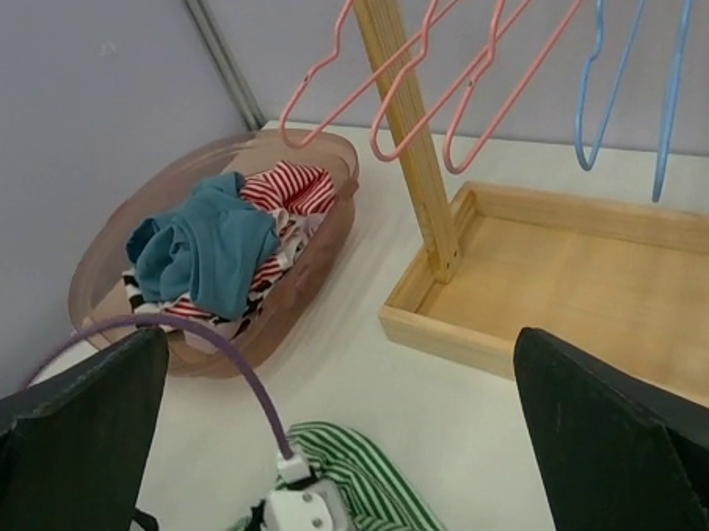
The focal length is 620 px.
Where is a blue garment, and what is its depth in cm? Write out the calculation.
Location: (203, 248)
Edges: (146, 300), (268, 215)
Size in pixels = √((268 - 146)² + (300 - 215)²) = 149 px
Real size ≈ 19.8 cm
Depth = focal length · real size / size in pixels = 620 · 19.8 / 149 = 82.4 cm
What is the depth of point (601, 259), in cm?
71.4
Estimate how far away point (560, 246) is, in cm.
74.7
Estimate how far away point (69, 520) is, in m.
0.10
